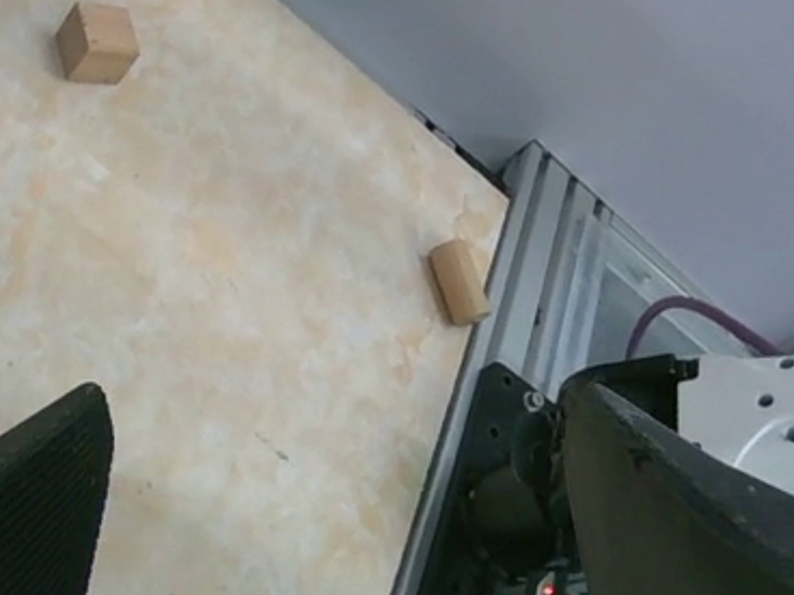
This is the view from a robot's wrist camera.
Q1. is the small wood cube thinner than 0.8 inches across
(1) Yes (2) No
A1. 2

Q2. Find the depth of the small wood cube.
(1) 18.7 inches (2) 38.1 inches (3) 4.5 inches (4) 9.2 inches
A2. 1

